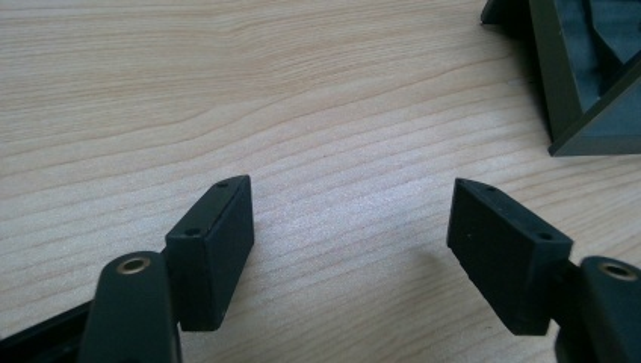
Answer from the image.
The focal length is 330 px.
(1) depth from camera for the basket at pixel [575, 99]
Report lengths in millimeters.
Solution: 127 millimeters
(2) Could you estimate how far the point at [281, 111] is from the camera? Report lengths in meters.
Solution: 0.136 meters
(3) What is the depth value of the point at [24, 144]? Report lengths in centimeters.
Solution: 11.7 centimeters
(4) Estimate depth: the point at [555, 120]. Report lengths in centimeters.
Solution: 13.8 centimeters
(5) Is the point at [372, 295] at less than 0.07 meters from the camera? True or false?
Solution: false
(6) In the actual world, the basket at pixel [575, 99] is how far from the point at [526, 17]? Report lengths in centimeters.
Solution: 8.0 centimeters
